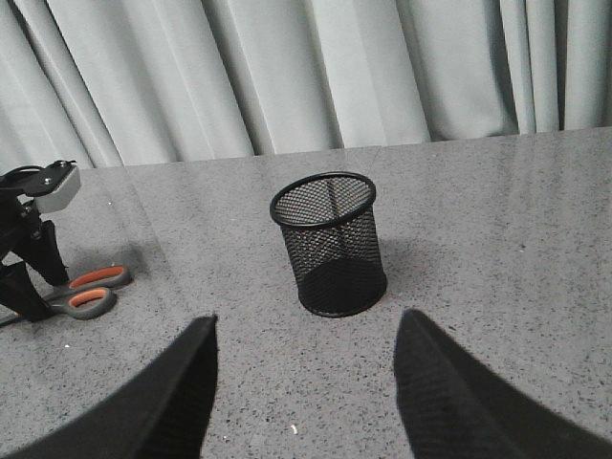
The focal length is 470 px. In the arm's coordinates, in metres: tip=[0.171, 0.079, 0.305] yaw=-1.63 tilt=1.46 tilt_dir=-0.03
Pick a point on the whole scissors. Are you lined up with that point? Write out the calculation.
Whole scissors: pixel (83, 298)
Going straight down, the gripper lands: below the image
Gap right in the image ≈ -0.280 m
Gap up in the image ≈ 0.313 m
Image right, in the arm's axes = (cos(yaw), sin(yaw)) = (cos(-1.63), sin(-1.63)) = (-0.059, -0.998)
Image up, in the arm's axes = (-sin(yaw), cos(yaw)) = (0.998, -0.059)
Move = gap right · image right + gap up · image up = -0.280 · (-0.059, -0.998) + 0.313 · (0.998, -0.059) = (0.329, 0.261) m
New position = tip + move = (0.171, 0.079) + (0.329, 0.261) = (0.500, 0.340) m
Length of the move = √(0.329² + 0.261²) = 0.420 m
Lined up (within 0.02 m)? 0.420 ≥ 0.02, so no
